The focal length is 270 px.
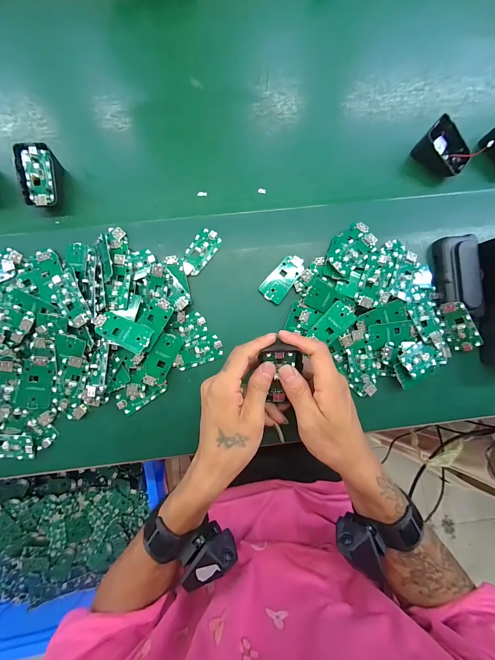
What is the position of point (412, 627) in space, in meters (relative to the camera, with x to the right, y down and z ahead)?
(0.151, 0.273, 0.250)

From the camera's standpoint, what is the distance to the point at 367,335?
1.112 feet

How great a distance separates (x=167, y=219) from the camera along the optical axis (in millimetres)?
358

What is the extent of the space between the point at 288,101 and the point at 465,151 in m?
0.247

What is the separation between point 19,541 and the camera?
0.616 m

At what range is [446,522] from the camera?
101.9 centimetres

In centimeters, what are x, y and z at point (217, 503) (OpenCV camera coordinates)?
(-4.1, 23.4, 36.8)

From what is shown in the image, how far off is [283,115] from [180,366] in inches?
14.86

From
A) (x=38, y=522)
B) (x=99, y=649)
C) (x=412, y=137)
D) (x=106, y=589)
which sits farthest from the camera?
(x=38, y=522)

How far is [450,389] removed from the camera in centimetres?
35.1

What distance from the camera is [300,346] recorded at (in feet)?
0.893

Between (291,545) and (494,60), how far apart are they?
0.757 meters

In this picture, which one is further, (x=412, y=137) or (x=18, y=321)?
(x=412, y=137)

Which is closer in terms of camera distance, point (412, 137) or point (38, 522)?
point (412, 137)

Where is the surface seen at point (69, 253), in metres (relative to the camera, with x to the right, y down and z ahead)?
(-0.215, -0.092, 0.330)

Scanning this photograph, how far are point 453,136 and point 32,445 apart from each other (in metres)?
0.655

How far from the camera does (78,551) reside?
2.044ft

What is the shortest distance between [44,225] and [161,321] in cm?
20.8

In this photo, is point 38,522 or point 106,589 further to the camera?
point 38,522

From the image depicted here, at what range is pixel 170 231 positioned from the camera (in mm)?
353

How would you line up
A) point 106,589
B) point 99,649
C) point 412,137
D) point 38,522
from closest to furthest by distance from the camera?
1. point 99,649
2. point 106,589
3. point 412,137
4. point 38,522

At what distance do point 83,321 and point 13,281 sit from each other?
0.098 meters

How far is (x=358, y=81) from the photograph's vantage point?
40.2cm
